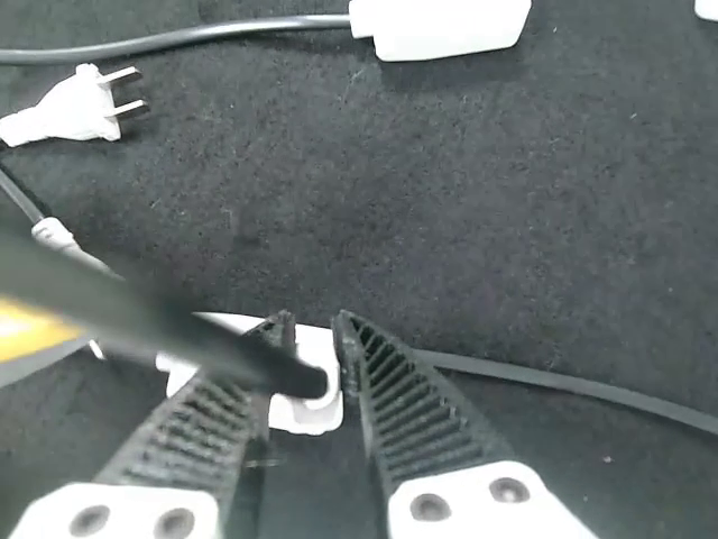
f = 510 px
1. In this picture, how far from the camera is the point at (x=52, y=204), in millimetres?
176 millimetres
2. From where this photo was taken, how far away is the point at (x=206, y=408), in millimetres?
94 millimetres
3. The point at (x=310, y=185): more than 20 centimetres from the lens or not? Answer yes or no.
No
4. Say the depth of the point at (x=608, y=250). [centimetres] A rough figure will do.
16 centimetres
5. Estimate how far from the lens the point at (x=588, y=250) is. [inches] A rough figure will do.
6 inches
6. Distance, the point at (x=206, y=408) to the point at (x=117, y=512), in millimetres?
24 millimetres
